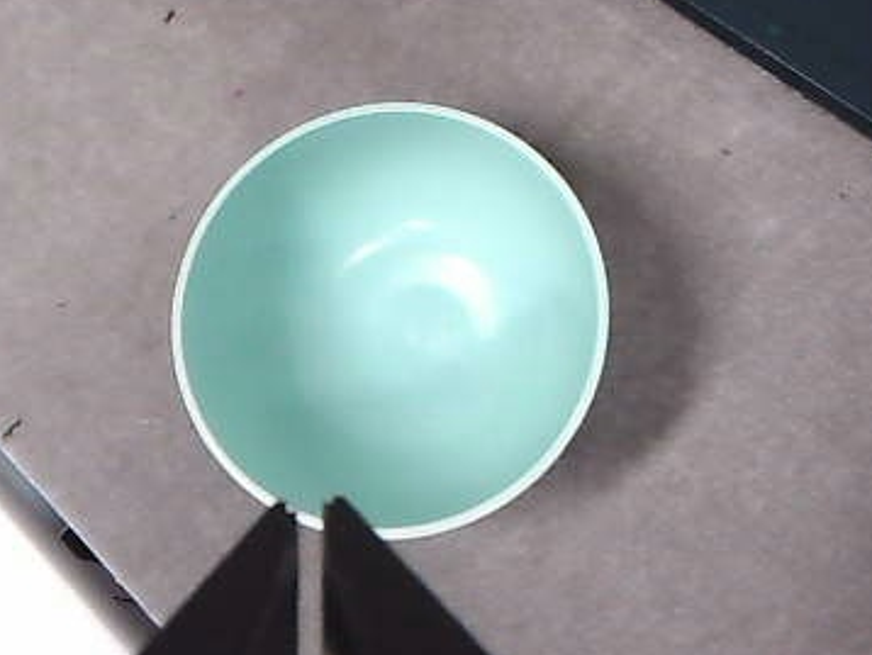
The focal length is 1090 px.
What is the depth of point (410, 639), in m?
0.089
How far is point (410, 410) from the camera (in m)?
0.331
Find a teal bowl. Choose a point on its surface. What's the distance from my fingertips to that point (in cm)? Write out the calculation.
Where the fingertips would meet: at (313, 537), depth ≈ 12.3 cm
Teal bowl: at (393, 320), depth ≈ 34.5 cm
Forward = object depth - fingertip depth = 34.5 - 12.3 = 22.2 cm
Right of the fingertips ≈ 2.7 cm
Down from the fingertips ≈ -1.5 cm
Straight-line distance = √(forward² + right² + down²) = √(22.2² + 2.7² + (-1.5)²) = 22.4 cm
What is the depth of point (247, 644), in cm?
8.9
